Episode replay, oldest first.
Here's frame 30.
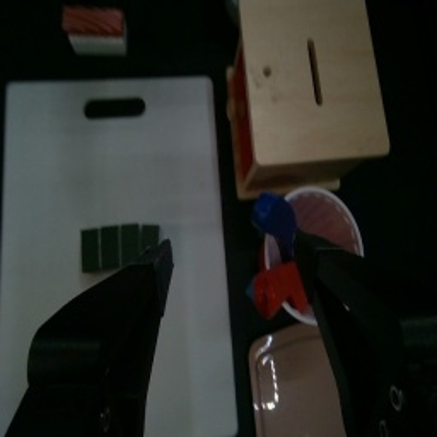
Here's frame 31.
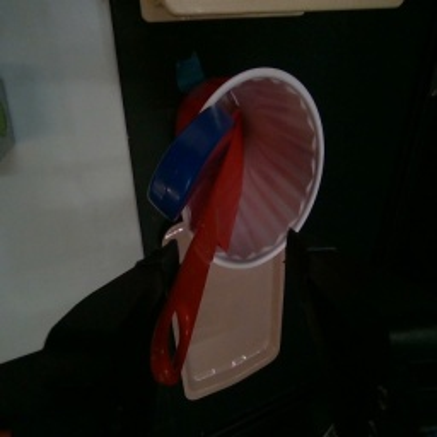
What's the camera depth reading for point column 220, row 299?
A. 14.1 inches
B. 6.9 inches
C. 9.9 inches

A

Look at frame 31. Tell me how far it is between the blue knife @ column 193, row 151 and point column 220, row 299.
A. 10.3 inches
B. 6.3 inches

A

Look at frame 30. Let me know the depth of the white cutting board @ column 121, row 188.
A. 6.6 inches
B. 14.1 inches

B

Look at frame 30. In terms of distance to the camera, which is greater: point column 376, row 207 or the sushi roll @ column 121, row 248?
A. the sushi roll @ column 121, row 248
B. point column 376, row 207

B

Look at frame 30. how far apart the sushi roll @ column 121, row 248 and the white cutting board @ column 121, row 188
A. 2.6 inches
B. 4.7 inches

A

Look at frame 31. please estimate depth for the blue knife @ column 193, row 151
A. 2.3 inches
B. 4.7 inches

B

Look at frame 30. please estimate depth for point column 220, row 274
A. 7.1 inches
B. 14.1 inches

B

